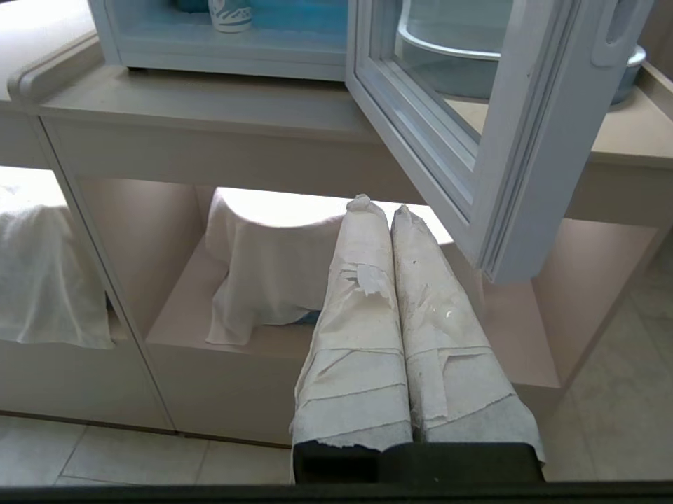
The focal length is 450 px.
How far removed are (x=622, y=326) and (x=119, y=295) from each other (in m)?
1.48

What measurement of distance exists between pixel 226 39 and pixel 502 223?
0.50 m

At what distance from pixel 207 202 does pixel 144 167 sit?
48.9 cm

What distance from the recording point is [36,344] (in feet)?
3.15

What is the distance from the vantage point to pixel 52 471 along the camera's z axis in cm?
113.1

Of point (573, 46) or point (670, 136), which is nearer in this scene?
point (573, 46)

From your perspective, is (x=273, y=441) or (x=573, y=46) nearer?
(x=573, y=46)

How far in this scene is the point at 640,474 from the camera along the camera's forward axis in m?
1.13

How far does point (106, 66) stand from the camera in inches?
26.62

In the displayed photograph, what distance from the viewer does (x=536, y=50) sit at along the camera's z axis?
23.3 cm

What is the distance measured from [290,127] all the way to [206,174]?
0.483 ft

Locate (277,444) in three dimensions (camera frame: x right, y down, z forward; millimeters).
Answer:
(-150, 497, 1170)

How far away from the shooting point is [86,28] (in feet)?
2.69

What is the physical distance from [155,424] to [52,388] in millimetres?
253

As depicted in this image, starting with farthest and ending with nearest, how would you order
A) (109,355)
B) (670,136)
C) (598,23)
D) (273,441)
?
1. (273,441)
2. (109,355)
3. (670,136)
4. (598,23)

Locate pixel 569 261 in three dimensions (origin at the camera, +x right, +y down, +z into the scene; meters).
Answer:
(0.450, 0.018, 0.861)

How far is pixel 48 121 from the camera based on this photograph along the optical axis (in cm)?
60.1

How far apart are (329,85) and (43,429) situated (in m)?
1.17

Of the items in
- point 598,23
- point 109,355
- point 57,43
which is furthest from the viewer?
point 109,355

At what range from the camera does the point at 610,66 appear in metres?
0.23

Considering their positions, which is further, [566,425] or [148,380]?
[566,425]

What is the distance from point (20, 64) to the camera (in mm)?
679

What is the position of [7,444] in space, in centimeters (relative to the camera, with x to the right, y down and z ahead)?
(-84.0, 49.2, 117.3)
